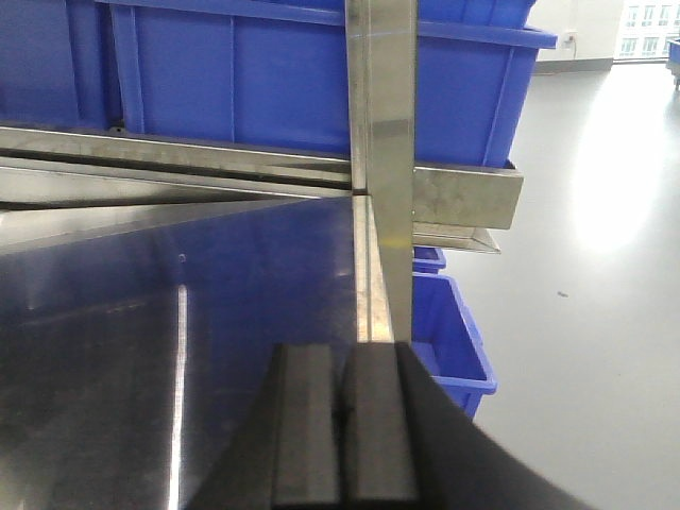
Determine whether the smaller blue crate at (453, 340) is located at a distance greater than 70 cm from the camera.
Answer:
yes
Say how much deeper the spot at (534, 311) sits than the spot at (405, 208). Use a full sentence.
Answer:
From the camera, the spot at (534, 311) is more distant than the spot at (405, 208) by 142.1 cm.
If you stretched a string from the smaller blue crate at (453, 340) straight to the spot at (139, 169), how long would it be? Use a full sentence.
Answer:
The segment joining the smaller blue crate at (453, 340) and the spot at (139, 169) has a length of 81.3 cm.
